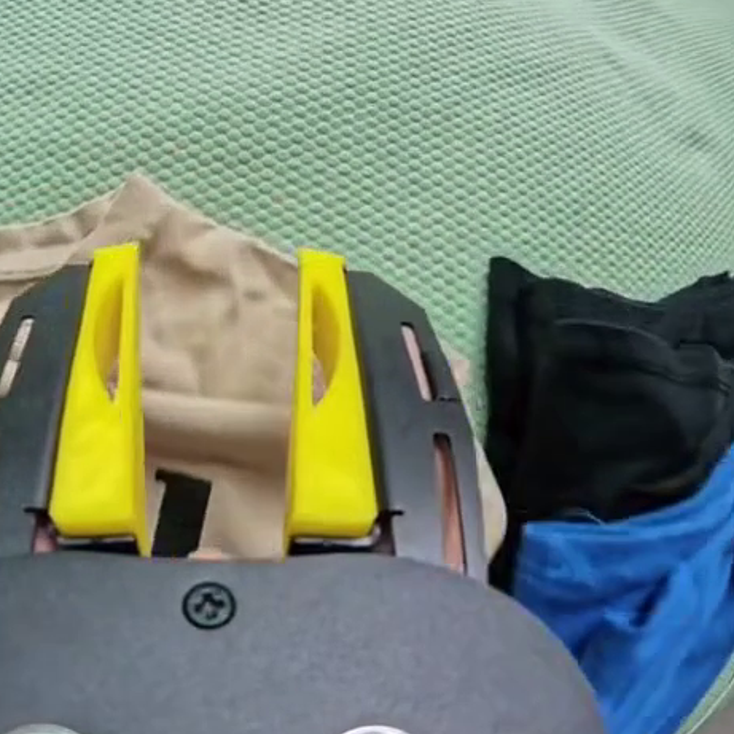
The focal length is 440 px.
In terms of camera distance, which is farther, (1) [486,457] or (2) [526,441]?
(1) [486,457]

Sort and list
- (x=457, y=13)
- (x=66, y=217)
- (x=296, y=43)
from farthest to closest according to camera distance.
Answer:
(x=457, y=13) > (x=296, y=43) > (x=66, y=217)

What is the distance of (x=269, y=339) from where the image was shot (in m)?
0.190

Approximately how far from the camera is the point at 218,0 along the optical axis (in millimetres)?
186

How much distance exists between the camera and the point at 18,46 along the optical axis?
14.8 cm

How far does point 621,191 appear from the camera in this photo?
0.864 feet

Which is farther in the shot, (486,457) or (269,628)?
(486,457)

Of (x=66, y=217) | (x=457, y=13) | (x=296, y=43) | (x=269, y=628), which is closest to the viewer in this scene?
(x=269, y=628)

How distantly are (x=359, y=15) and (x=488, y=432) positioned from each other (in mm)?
243

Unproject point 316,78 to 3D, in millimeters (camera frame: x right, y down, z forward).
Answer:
(-20, -151, 202)

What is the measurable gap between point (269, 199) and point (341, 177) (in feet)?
0.127

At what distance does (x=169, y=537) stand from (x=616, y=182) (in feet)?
1.075

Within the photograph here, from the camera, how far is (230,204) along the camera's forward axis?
188 mm

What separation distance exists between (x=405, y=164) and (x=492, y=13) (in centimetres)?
15.2

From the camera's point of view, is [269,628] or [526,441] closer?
[269,628]

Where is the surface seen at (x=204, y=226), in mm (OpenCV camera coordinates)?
(-71, -62, 180)

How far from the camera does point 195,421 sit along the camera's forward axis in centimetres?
18.4

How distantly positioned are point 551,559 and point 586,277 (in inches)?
6.67

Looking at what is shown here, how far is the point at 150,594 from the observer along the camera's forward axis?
0.047 metres

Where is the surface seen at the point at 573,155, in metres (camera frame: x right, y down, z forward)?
(0.138, -0.121, 0.251)

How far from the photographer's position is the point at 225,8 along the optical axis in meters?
0.187

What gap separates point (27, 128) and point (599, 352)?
276 mm

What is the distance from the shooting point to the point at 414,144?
0.718ft
